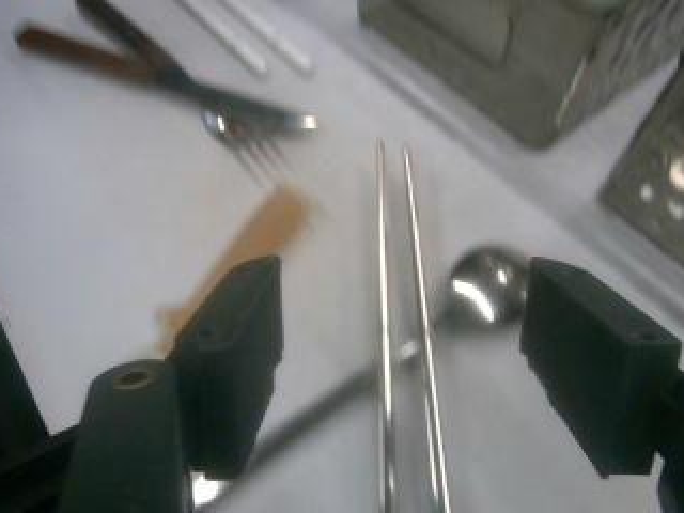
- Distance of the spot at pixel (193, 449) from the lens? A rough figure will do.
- 0.07 m
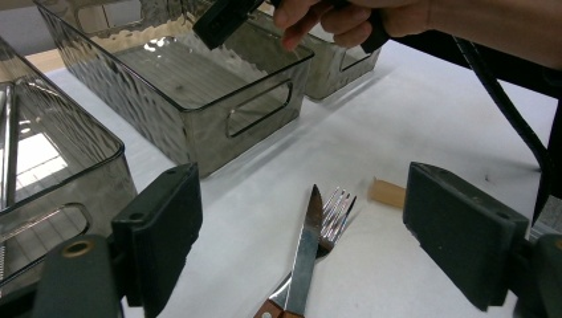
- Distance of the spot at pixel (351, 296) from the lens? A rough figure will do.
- 0.20 m
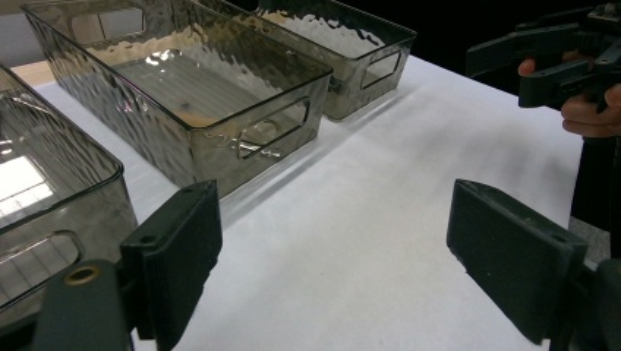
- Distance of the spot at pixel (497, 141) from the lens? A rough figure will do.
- 0.39 m
